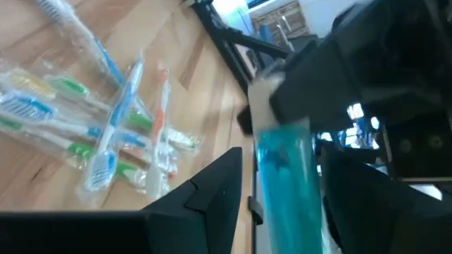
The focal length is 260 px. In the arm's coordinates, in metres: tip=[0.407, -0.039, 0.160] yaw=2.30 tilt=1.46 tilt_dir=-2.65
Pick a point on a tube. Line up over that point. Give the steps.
Tube: at (285, 181)
Going straight down, the gripper lands at: (9, 246)
Offset right in the image ≈ 0.000 m
Offset up in the image ≈ -0.013 m (as if seen from straight overhead; perspective puts the point's pixel above the landing spot)
Image right, in the arm's axes = (cos(yaw), sin(yaw)) = (cos(2.30), sin(2.30)) = (-0.666, 0.746)
Image up, in the arm's axes = (-sin(yaw), cos(yaw)) = (-0.746, -0.666)
Move = offset right × image right + offset up × image up = 0.000 × (-0.666, 0.746) + (-0.013) × (-0.746, -0.666) = (0.010, 0.009) m
Target = tip + move = (0.407, -0.039) + (0.010, 0.009) = (0.417, -0.030) m
Length of the move = √(0.010² + 0.009²) = 0.013 m
Lined up to begin with (within 0.02 m)? 0.013 < 0.02, so yes
